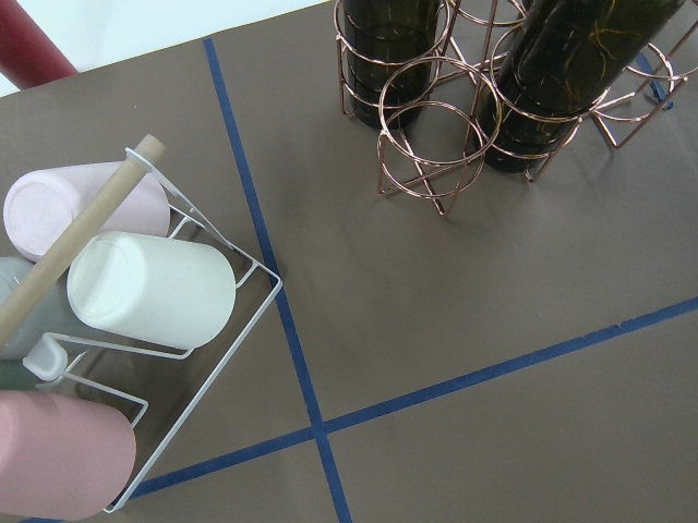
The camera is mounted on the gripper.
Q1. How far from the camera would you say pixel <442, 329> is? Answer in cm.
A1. Approximately 43.3 cm.

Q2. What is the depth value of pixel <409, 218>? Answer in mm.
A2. 459 mm.

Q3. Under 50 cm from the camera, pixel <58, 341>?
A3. Yes

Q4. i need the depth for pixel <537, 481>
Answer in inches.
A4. It's roughly 15.8 in from the lens.

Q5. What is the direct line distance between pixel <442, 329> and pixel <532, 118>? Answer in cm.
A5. ~18.2 cm

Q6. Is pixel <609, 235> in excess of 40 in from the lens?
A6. No

